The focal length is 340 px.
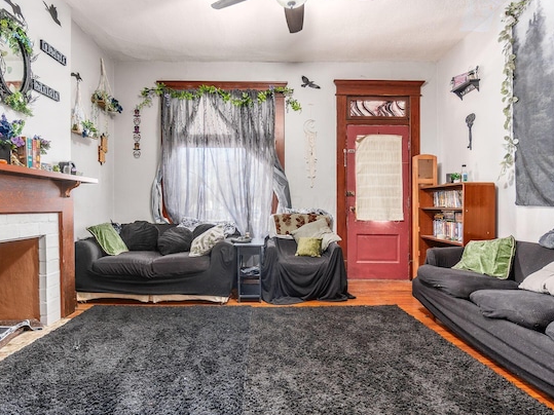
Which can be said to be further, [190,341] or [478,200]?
[478,200]

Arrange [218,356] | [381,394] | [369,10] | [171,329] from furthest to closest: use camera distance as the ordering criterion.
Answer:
[369,10]
[171,329]
[218,356]
[381,394]

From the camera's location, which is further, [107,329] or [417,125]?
[417,125]

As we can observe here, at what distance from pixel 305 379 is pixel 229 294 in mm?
1724

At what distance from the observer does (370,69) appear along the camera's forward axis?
15.2 feet

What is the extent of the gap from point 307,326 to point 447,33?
3.58 metres

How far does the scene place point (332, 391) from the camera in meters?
1.79

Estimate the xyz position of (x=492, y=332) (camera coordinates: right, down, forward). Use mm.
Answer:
(1319, 762, 2020)

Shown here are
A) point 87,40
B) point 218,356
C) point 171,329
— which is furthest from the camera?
point 87,40

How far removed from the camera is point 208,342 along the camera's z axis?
8.14 ft

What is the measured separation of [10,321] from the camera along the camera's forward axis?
2893mm

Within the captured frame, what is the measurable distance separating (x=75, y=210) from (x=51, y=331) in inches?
55.8

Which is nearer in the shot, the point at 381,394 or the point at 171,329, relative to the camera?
the point at 381,394

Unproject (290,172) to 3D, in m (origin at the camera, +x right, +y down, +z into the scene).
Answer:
(0.19, -0.49, 4.65)

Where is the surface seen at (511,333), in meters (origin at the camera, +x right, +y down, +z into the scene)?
(1.34, 0.72, 1.88)

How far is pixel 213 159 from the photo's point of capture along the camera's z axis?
179 inches

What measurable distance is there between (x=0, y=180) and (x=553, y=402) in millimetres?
3659

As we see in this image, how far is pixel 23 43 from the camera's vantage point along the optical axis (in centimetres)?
276

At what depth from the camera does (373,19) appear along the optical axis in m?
3.49

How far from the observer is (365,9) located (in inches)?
130

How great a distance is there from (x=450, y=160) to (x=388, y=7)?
6.71 feet

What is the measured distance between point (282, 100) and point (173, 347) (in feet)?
11.1

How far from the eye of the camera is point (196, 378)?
196 centimetres
